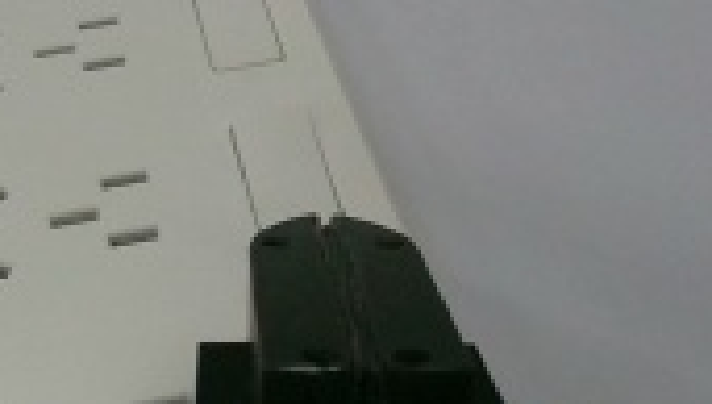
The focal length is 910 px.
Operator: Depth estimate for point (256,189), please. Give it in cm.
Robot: 14.7 cm
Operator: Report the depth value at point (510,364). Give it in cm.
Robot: 15.7 cm
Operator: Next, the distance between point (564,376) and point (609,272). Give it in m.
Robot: 0.025 m
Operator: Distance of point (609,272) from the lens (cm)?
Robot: 17.1 cm
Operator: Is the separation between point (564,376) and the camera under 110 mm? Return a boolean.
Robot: false
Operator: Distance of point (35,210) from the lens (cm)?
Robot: 14.3 cm
